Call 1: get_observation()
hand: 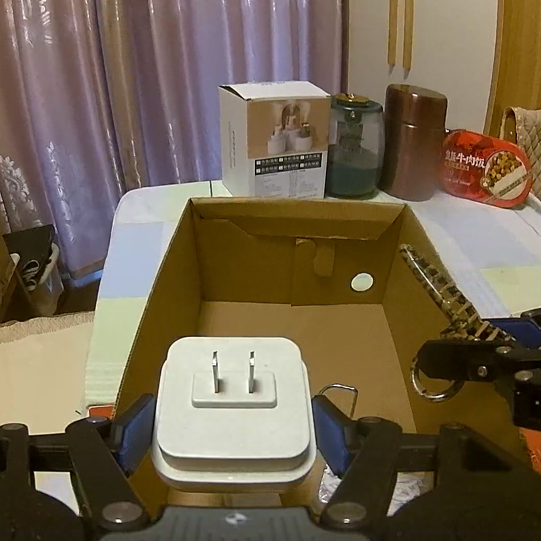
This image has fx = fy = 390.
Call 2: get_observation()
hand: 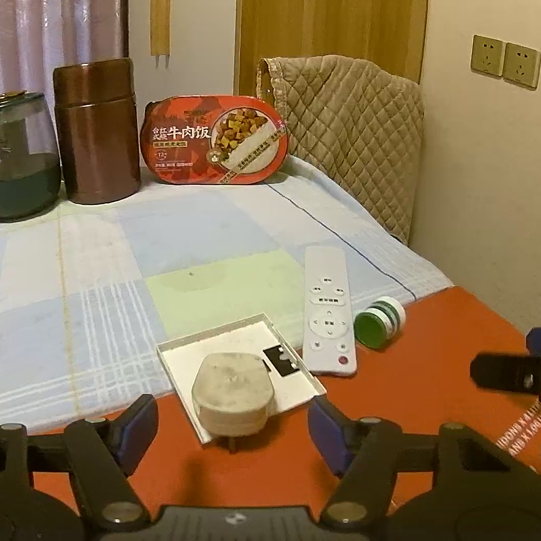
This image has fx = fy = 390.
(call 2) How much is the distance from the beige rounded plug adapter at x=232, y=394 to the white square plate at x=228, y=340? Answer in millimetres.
89 mm

